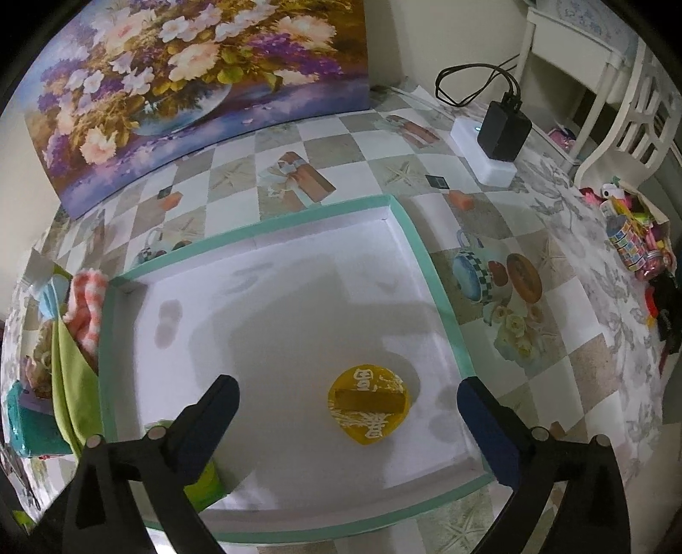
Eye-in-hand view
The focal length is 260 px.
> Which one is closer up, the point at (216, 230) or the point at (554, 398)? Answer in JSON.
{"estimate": "point at (554, 398)"}
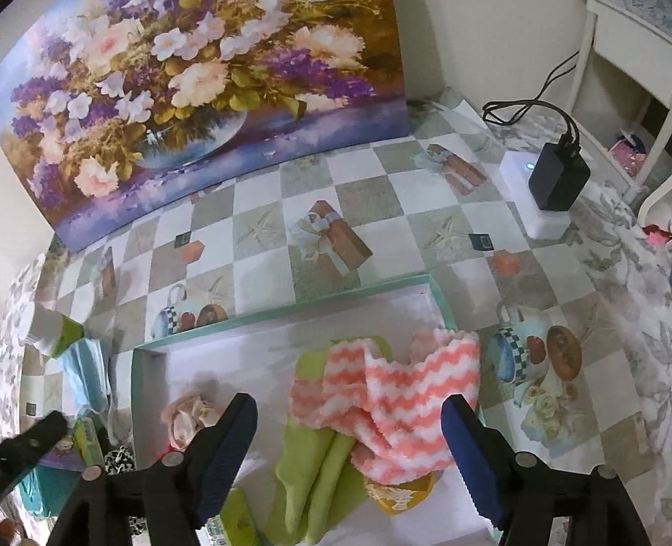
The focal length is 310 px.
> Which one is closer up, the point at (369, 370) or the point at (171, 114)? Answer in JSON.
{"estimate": "point at (369, 370)"}
